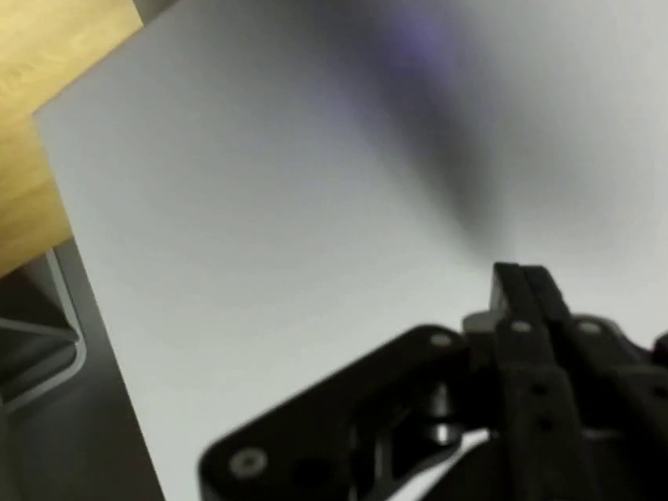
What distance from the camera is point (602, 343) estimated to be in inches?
4.57

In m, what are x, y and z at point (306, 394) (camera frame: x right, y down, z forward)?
(-0.005, 0.026, 0.104)

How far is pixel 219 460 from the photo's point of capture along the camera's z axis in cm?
9.0

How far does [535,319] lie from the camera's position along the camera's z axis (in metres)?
0.13

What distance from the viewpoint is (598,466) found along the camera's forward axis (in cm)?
8.6

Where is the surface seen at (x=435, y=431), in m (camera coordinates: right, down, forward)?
(0.022, 0.039, 0.123)

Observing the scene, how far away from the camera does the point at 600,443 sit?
0.09 m

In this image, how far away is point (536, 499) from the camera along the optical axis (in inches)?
2.78

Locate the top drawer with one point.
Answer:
(246,188)

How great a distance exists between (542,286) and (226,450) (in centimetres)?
9.1

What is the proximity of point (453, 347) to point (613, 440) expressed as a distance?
36 mm

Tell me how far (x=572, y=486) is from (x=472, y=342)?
55mm

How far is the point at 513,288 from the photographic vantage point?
0.14m

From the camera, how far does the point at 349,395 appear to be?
10.3 cm
